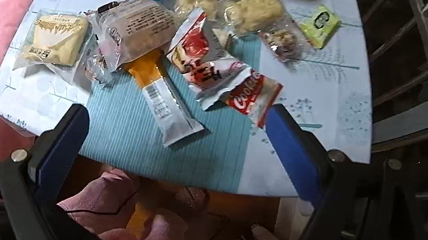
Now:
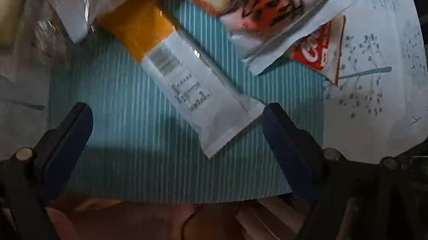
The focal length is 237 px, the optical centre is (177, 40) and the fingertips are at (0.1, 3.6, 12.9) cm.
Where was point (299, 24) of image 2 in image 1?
[224, 84]
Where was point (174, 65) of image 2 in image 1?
[157, 95]
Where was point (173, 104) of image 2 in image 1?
[153, 114]
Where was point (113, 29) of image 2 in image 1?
[130, 70]
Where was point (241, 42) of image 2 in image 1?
[193, 89]
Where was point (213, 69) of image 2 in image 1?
[178, 101]
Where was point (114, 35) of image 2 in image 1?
[131, 73]
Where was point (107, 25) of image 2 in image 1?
[128, 68]
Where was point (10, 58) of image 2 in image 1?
[70, 73]
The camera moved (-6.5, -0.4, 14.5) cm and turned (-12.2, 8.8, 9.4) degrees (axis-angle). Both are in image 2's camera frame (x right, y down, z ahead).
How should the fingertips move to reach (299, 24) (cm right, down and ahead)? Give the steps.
In image 1: (224, 84)
Lens distortion: too large to triangulate
Depth ~ 13.5 cm
Right of the camera ~ 7.7 cm
Down from the camera ~ -1.0 cm
From the fingertips = (right, down, depth) - fingertips = (7.7, -1.0, 13.5) - (0.1, 3.6, 12.9) = (7.6, -4.6, 0.6) cm
Would the fingertips close on that exact spot? no
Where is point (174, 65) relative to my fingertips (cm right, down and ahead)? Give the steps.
In image 1: (157, 95)
Lens distortion: small
With the camera's turn undone = (157, 95) rotated by (12.2, -8.8, -9.4) degrees = (126, 50)
Parallax in x = 126 - 174 = -48 px
Pixels from centre = 126 - 177 = -51 px
Depth = (focal length * move right - pixels from centre * move ahead) / parallax = (237 * (-6.5) - (-51) * 14.5) / (-48) = (-1540.5 - (-739.5)) / (-48) = -801 / (-48) = 16.7 cm
Right of the camera = (x - centre x) * depth / focal length = (174 - 177) * 16.7 / 237 = -0.2 cm
Down from the camera = (y - centre y) * depth / focal length = (65 - 40) * 16.7 / 237 = 1.8 cm
From the fingertips = (right, down, depth) - fingertips = (-0.2, 1.8, 16.7) - (0.1, 3.6, 12.9) = (-0.3, -1.8, 3.8) cm
Would the fingertips close on that exact spot? no
